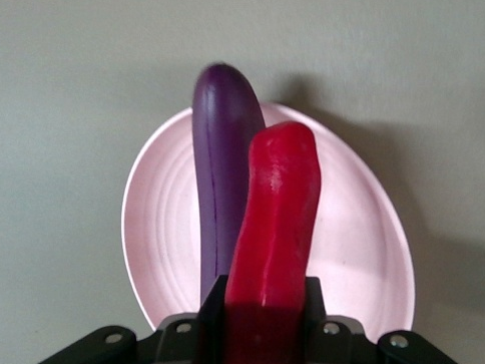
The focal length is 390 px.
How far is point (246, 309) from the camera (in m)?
0.13
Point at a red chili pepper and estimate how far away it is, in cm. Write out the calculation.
Position in the image: (265, 290)
Endpoints: (234, 259), (305, 269)
Span in the image = √((305 - 234)² + (269 - 259)²) = 72 px
True span ≈ 2.5 cm
Distance from the camera = focal length × true span / span in the image = 390 × 2.5 / 72 = 13.5 cm
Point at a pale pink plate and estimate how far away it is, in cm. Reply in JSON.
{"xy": [361, 258], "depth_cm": 21.9}
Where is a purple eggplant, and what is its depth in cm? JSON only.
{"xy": [226, 112], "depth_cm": 18.1}
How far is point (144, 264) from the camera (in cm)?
27.7
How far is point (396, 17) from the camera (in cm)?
19.8
